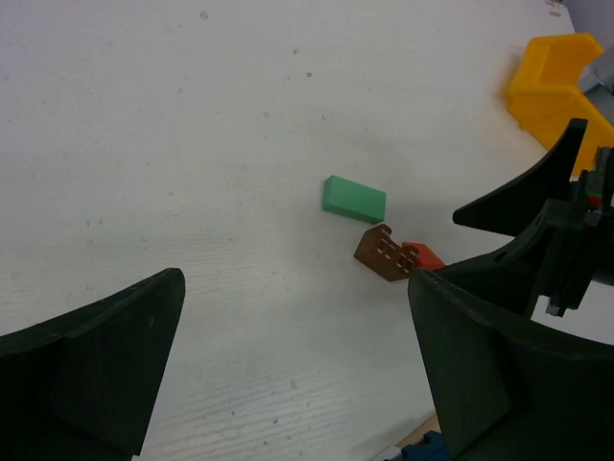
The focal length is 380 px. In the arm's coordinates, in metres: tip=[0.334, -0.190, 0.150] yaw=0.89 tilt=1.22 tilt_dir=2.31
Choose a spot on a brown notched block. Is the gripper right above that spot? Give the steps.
Brown notched block: at (389, 259)
Going straight down, the gripper lands at: (220, 329)
Offset right in the picture ≈ 0.134 m
Offset up in the picture ≈ 0.061 m
Picture right, in the arm's axes = (cos(yaw), sin(yaw)) = (cos(0.89), sin(0.89)) = (0.629, 0.777)
Picture up, in the arm's axes = (-sin(yaw), cos(yaw)) = (-0.777, 0.629)
Move = offset right × picture right + offset up × picture up = 0.134 × (0.629, 0.777) + 0.061 × (-0.777, 0.629) = (0.037, 0.142) m
New position = tip + move = (0.334, -0.190) + (0.037, 0.142) = (0.371, -0.048) m
Distance to move = √(0.037² + 0.142²) = 0.147 m
Lined up (within 0.02 m)? 0.147 ≥ 0.02, so no
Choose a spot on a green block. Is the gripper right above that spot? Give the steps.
Green block: at (350, 199)
Going straight down, the gripper lands at: (220, 329)
Offset right in the picture ≈ 0.104 m
Offset up in the picture ≈ 0.118 m
Picture right, in the arm's axes = (cos(yaw), sin(yaw)) = (cos(0.89), sin(0.89)) = (0.629, 0.777)
Picture up, in the arm's axes = (-sin(yaw), cos(yaw)) = (-0.777, 0.629)
Move = offset right × picture right + offset up × picture up = 0.104 × (0.629, 0.777) + 0.118 × (-0.777, 0.629) = (-0.026, 0.155) m
New position = tip + move = (0.334, -0.190) + (-0.026, 0.155) = (0.308, -0.035) m
Distance to move = √((-0.026)² + 0.155²) = 0.157 m
Lined up (within 0.02 m)? 0.157 ≥ 0.02, so no
